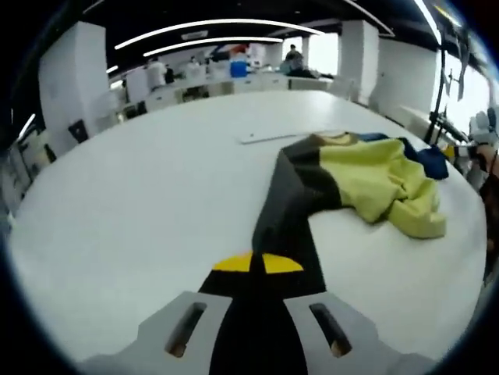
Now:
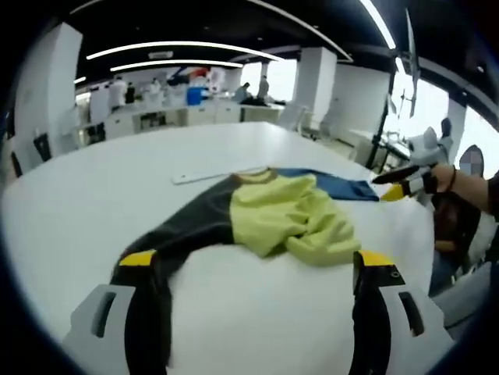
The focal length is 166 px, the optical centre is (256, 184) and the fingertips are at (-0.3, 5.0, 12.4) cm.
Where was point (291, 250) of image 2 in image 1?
[393, 217]
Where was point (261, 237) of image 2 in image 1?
[375, 197]
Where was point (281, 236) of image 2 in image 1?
[391, 197]
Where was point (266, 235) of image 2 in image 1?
[376, 197]
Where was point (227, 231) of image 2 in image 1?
[333, 193]
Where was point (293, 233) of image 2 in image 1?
[398, 197]
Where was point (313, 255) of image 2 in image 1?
[417, 224]
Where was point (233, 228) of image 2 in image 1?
[339, 189]
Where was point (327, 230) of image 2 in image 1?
[427, 197]
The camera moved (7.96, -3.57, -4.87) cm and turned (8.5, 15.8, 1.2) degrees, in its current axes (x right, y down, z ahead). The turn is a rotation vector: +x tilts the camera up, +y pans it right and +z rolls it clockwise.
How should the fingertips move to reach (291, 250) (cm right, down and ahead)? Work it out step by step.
In image 1: (393, 217)
Lens distortion: too large to triangulate
Estimated depth: about 24.1 cm
Right of the camera: about 5.6 cm
Down from the camera: about 10.3 cm
Offset = (right, down, depth) - fingertips = (5.6, 10.3, 24.1) - (-0.3, 5.0, 12.4) = (5.9, 5.3, 11.7) cm
Would the fingertips close on that exact spot? no
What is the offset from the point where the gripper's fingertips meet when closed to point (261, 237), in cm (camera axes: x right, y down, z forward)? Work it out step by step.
In image 1: (375, 197)
Lens distortion: too large to triangulate
Estimated depth: about 23.8 cm
Right of the camera: about 0.8 cm
Down from the camera: about 7.9 cm
Offset = (right, down, depth) - fingertips = (0.8, 7.9, 23.8) - (-0.3, 5.0, 12.4) = (1.1, 2.9, 11.4) cm
Would the fingertips close on that exact spot? no
